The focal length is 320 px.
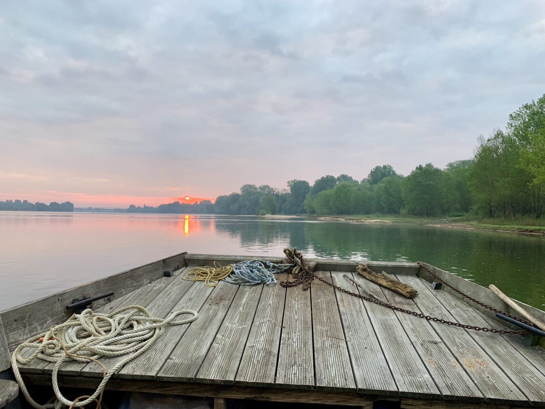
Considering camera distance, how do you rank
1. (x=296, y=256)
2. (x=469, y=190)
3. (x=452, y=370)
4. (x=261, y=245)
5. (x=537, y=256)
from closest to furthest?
(x=452, y=370)
(x=296, y=256)
(x=537, y=256)
(x=261, y=245)
(x=469, y=190)

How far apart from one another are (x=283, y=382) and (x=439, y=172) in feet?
250

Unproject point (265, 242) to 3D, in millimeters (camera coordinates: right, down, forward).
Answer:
(-613, 3317, 28406)

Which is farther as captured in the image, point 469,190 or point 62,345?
point 469,190

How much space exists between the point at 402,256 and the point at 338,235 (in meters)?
16.7

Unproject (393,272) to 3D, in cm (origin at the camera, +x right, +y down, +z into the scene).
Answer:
(194, 109, 515)

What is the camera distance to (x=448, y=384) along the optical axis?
2258 mm

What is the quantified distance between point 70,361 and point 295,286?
8.65 feet

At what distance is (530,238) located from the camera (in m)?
28.2

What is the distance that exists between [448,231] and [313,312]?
41746 mm

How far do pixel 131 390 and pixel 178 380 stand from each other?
356 mm

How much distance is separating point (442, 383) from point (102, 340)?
2612 mm

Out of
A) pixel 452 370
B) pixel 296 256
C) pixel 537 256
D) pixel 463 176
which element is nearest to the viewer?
pixel 452 370

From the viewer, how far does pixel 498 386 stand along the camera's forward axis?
7.41 ft

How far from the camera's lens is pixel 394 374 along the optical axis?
2.37 m

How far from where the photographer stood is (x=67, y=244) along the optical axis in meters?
24.0

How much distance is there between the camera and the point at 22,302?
9648mm

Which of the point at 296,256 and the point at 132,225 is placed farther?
the point at 132,225

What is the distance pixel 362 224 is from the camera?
6306cm

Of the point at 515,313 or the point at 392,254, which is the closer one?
the point at 515,313

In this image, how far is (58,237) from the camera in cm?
2923

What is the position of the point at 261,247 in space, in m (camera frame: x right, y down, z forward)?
(-0.80, 3.22, 24.25)

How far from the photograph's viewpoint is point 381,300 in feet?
13.0
